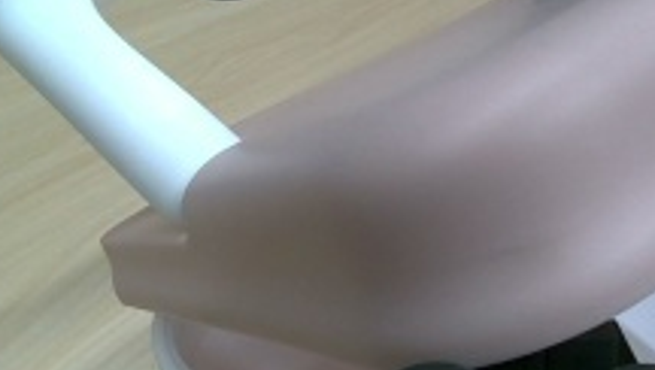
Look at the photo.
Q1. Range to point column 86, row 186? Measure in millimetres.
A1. 391

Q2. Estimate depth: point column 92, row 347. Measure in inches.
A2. 12.8

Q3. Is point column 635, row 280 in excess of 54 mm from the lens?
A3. yes

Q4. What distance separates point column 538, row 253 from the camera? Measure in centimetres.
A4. 7.5

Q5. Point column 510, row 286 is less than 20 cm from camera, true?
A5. yes

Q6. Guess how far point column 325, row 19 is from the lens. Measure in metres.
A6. 0.510

